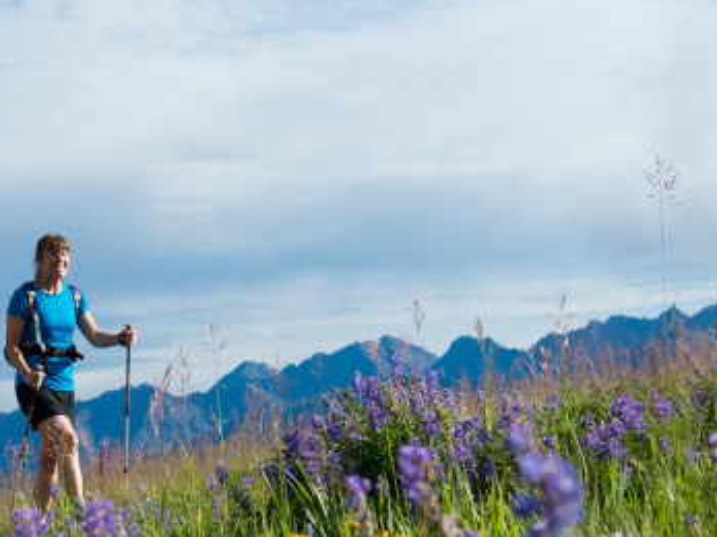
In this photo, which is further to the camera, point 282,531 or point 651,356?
point 651,356

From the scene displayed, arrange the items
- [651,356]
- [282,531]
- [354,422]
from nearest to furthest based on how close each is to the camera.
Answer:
[282,531] < [354,422] < [651,356]

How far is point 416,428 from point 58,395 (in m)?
2.91

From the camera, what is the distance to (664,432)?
725cm

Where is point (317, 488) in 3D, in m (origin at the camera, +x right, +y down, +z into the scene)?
(-0.24, 1.26, 6.62)

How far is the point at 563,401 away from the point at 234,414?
15.3 ft

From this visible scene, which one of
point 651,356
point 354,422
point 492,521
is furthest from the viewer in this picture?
point 651,356

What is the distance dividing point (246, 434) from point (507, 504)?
6.57 meters

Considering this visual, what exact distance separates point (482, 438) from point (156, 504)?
221 centimetres

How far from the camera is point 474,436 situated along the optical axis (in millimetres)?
7611

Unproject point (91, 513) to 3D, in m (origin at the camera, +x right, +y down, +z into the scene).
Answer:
(-0.73, 0.67, 3.09)

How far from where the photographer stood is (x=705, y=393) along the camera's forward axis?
28.1ft

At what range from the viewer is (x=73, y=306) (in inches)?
359

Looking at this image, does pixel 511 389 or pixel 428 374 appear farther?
pixel 511 389

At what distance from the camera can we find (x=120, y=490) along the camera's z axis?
9.70 metres

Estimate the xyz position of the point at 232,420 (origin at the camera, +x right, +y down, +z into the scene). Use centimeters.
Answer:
(-137, 165, 1248)

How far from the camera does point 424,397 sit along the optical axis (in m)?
8.15

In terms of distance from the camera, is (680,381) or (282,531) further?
(680,381)

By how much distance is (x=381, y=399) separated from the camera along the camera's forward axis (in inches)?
332

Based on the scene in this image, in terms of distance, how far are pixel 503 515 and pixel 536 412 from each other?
265 centimetres

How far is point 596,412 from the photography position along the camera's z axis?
27.2 ft

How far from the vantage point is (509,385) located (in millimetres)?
11245

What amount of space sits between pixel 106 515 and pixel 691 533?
3.08 metres
